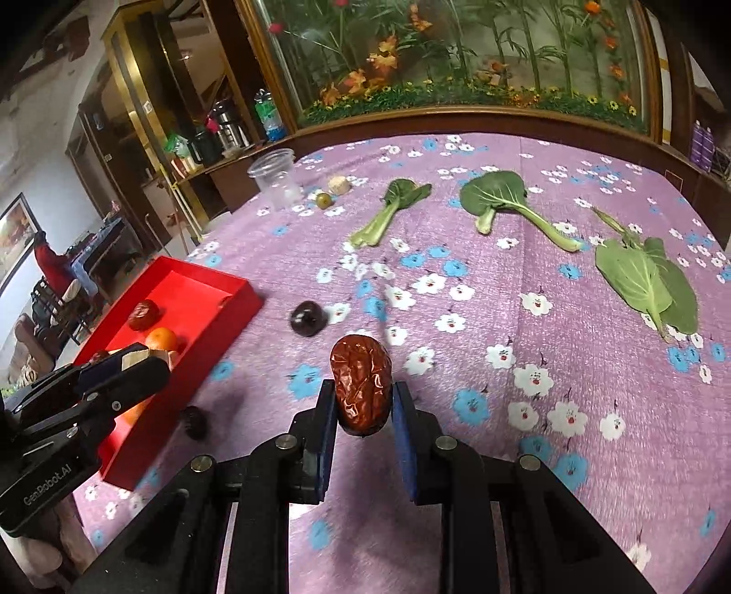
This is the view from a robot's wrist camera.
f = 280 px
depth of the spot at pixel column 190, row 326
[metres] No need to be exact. Roughly 0.26 m.
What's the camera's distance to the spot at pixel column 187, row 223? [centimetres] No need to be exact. Roughly 184 cm.
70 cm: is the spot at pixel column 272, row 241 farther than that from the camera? No.
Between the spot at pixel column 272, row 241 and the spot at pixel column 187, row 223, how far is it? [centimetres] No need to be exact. Roughly 206 cm.
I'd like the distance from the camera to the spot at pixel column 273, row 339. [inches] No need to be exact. Roughly 9 in.
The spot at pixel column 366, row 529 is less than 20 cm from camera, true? Yes.
